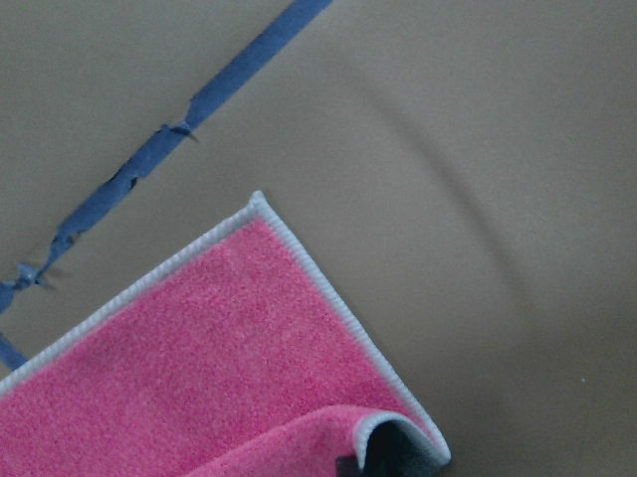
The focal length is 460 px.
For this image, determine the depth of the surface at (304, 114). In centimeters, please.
18.9 cm
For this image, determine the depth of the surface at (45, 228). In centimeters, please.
19.9 cm
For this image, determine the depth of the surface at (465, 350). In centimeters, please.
20.3 cm
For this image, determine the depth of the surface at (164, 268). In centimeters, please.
19.9 cm
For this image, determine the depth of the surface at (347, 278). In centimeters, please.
20.0 cm
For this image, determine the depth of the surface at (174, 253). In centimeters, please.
19.9 cm
